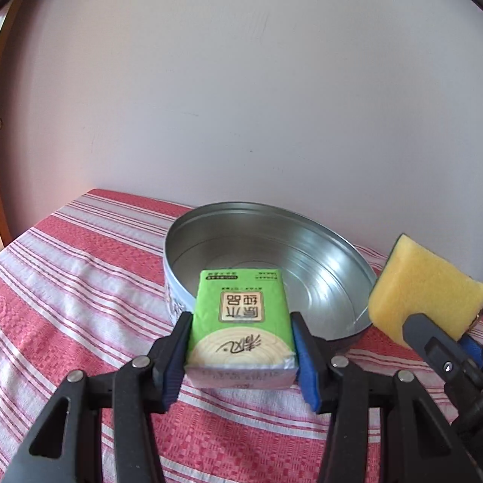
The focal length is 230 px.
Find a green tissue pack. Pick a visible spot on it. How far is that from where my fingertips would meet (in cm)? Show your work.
Where the fingertips would meet: pixel (239, 319), depth ≈ 13.1 cm
Green tissue pack: pixel (241, 344), depth ≈ 9.5 cm
Ahead = object depth - fingertip depth = 9.5 - 13.1 = -3.6 cm
Right of the fingertips ≈ 0.1 cm
Down from the fingertips ≈ 0.2 cm
Total distance = √(ahead² + right² + down²) = √((-3.6)² + 0.1² + 0.2²) = 3.6 cm
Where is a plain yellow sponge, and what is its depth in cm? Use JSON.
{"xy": [416, 281], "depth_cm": 9.4}
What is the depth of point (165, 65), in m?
0.313
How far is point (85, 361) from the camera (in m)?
0.164
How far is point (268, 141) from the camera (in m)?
0.388
